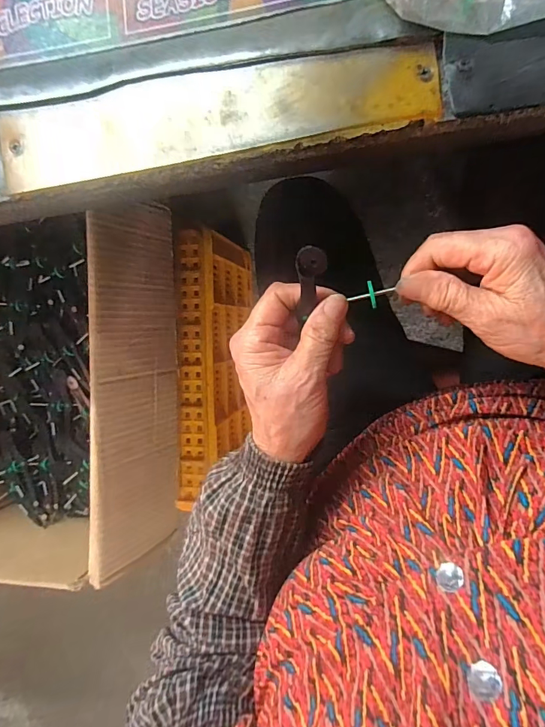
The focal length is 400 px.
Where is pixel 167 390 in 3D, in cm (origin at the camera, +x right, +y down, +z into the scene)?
(-13.0, 3.0, 52.8)

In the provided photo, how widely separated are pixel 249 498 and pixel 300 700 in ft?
0.333

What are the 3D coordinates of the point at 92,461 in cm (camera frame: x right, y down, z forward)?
(-18.7, 9.9, 45.1)

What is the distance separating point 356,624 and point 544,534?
103mm

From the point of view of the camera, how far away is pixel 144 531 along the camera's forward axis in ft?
1.698

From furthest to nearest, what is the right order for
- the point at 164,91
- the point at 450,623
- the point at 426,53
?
the point at 164,91, the point at 426,53, the point at 450,623

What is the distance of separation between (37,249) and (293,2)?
470 millimetres

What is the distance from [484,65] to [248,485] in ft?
0.939

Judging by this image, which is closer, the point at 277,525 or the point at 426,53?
the point at 426,53

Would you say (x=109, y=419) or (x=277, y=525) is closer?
(x=277, y=525)

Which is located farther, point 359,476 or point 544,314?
point 359,476

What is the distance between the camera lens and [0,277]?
576 millimetres

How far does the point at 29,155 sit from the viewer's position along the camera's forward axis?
271mm

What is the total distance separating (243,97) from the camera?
0.235 meters

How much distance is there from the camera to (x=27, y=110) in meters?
0.266

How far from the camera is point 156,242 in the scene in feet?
1.590

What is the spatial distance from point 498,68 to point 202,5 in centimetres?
18.4

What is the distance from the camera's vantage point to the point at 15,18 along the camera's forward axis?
0.264 meters

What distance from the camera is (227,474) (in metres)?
0.283

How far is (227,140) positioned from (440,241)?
5.64 inches

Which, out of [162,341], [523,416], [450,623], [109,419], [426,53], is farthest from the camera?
[162,341]

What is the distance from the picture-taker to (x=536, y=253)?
191 mm

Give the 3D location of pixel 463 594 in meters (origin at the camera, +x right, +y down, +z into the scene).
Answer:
(0.091, 0.107, 0.192)
